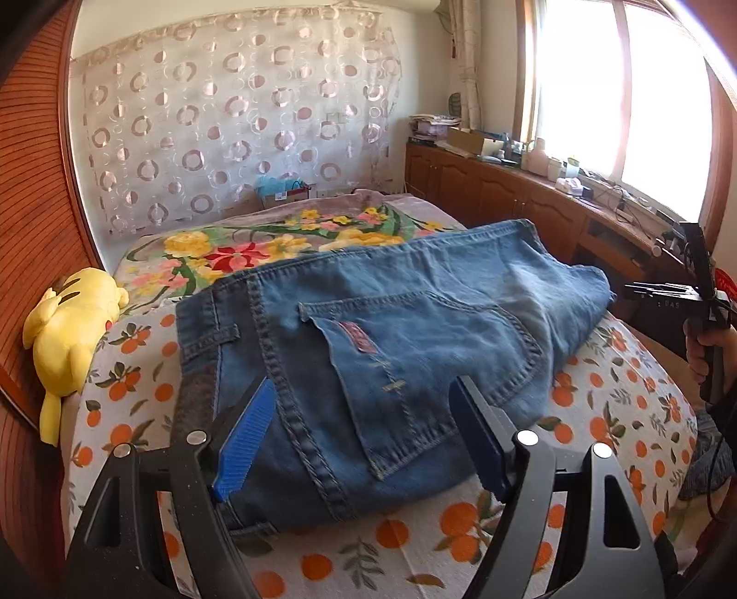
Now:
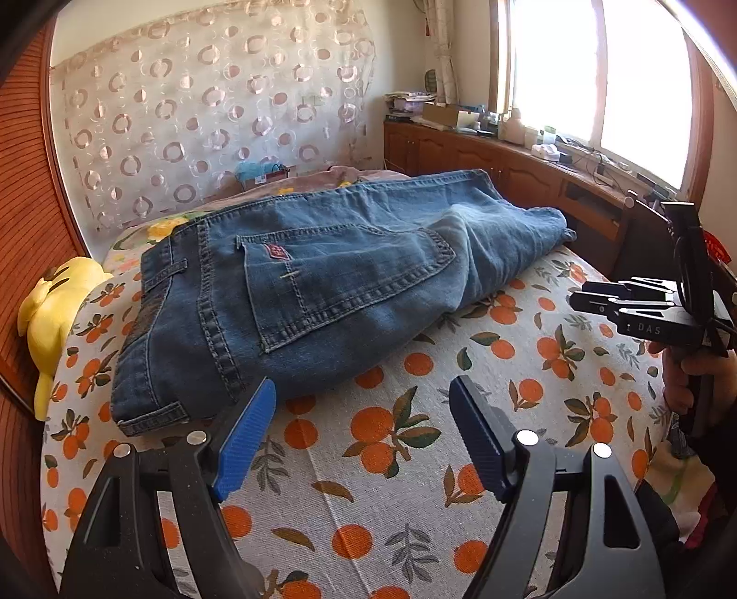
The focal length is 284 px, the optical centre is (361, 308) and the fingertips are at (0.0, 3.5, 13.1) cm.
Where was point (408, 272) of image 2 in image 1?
[507, 378]
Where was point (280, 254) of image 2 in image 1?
[366, 344]
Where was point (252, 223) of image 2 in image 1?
[314, 285]
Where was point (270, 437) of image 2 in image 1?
[361, 538]
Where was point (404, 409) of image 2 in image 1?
[486, 502]
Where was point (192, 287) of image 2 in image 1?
[252, 368]
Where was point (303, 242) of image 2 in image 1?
[375, 315]
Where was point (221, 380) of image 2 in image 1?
[325, 506]
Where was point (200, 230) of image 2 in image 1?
[251, 288]
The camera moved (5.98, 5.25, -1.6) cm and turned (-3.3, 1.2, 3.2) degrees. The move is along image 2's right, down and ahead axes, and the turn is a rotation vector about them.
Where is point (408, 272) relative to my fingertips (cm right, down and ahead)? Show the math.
Match in image 1: (507, 378)
Lens distortion: too large to triangulate
Estimated depth ≈ 17.8 cm
Right of the camera = (x - centre x) · depth / focal length = (408 - 361) · 17.8 / 284 = 2.9 cm
Down from the camera = (y - centre y) · depth / focal length = (272 - 308) · 17.8 / 284 = -2.3 cm
Offset = (right, down, depth) - fingertips = (2.9, -2.3, 17.8) - (0.0, 3.5, 13.1) = (2.9, -5.8, 4.7) cm
Between the fingers? no
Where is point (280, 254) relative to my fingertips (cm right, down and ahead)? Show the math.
Match in image 1: (366, 344)
Lens distortion: small
Without the rotation = (366, 344) rotated by (3.3, -1.2, -3.2) degrees = (362, 327)
Parallax in x = 362 - 280 = 82 px
Pixels from centre = 362 - 361 = 1 px
Depth = (focal length · move right - pixels from centre · move ahead) / parallax = (284 · 5.98 - 1 · (-1.6)) / 82 = (1698.32 - (-1.6)) / 82 = 1699.92 / 82 = 20.7 cm
Right of the camera ≈ -6.2 cm
Down from the camera ≈ -4.2 cm
Offset = (right, down, depth) - fingertips = (-6.2, -4.2, 20.7) - (0.0, 3.5, 13.1) = (-6.2, -7.7, 7.6) cm
Between the fingers? no
